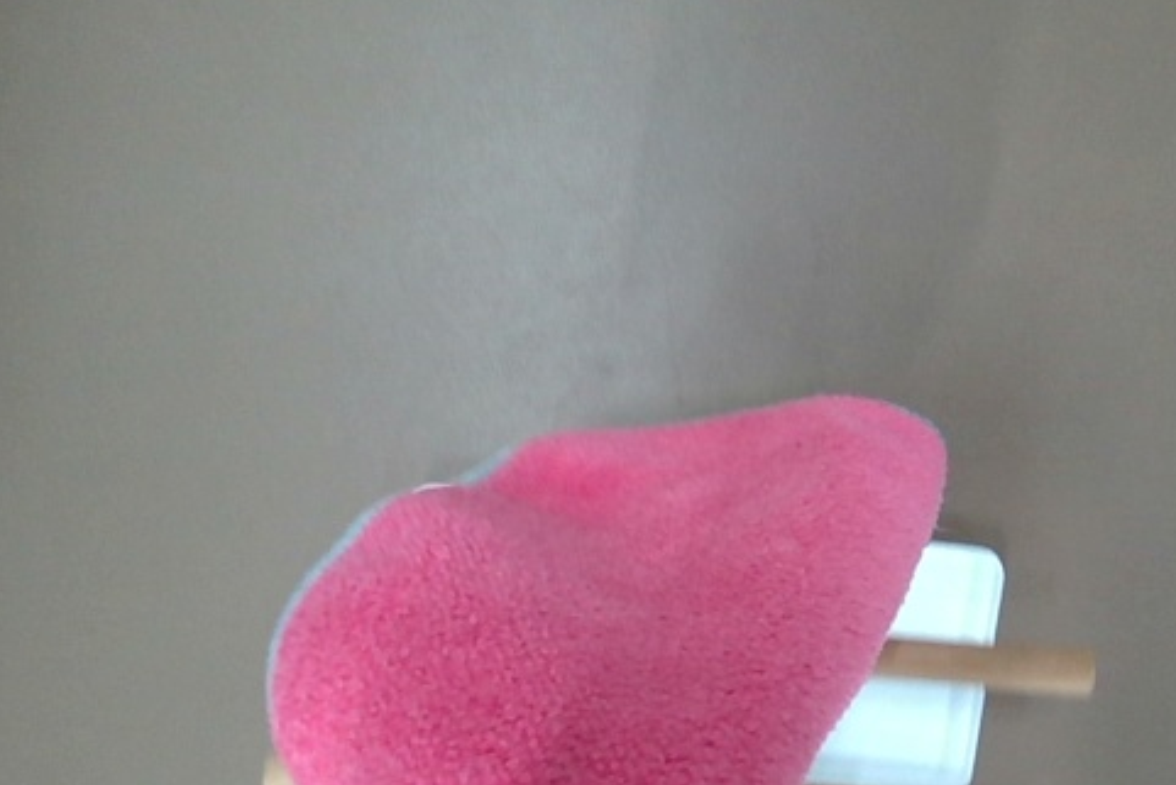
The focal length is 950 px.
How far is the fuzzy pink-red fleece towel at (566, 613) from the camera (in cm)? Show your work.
True span ≈ 8.7 cm
Edges: (377, 506), (815, 755)
Span in pixels = √((815 - 377)² + (755 - 506)²) = 504 px
Distance = focal length · true span / span in pixels = 950 · 8.7 / 504 = 16.4 cm
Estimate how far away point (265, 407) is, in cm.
37.2
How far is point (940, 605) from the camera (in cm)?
39.2
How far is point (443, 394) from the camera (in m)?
0.375
